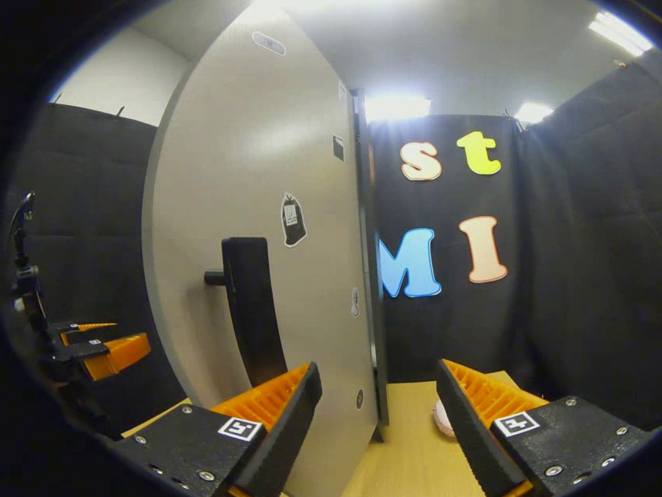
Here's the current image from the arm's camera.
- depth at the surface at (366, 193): 41 cm
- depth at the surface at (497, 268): 84 cm
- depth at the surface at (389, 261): 96 cm
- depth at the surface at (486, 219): 90 cm
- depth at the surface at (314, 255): 27 cm
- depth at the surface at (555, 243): 68 cm
